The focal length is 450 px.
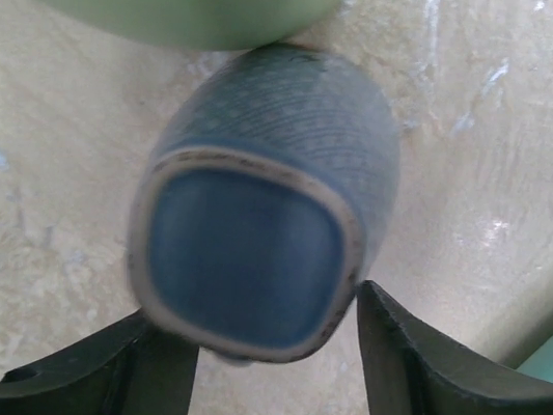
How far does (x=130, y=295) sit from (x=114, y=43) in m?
0.103

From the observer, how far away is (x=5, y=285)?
0.207 meters

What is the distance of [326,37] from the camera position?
14.6 centimetres

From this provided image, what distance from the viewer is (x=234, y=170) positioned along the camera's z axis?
79 mm

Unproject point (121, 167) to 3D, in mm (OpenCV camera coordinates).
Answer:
(-59, -15, 175)

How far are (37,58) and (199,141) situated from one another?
0.379 ft

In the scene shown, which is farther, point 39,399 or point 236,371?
point 236,371

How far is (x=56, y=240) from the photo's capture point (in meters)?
0.193

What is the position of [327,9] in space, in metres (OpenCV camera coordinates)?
(0.016, -0.063, 0.142)

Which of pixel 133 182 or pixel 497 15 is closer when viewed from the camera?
pixel 497 15

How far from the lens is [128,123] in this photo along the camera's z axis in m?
0.168

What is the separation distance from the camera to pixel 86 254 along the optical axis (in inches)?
7.62

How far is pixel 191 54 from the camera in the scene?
15.5cm

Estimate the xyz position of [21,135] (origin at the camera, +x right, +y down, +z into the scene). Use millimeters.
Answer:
(-98, -28, 177)

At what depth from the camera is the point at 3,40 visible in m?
0.165

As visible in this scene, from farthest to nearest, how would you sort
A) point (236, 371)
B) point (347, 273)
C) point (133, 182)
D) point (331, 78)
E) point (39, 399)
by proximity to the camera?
point (236, 371), point (133, 182), point (331, 78), point (347, 273), point (39, 399)

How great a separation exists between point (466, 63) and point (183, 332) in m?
0.119

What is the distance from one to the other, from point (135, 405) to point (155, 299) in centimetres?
2.1

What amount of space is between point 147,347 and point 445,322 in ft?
0.421

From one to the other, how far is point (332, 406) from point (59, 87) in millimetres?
175

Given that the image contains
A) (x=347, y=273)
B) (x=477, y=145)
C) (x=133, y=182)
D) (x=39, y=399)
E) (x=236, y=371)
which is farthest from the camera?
(x=236, y=371)

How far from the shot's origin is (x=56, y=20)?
15.9 centimetres
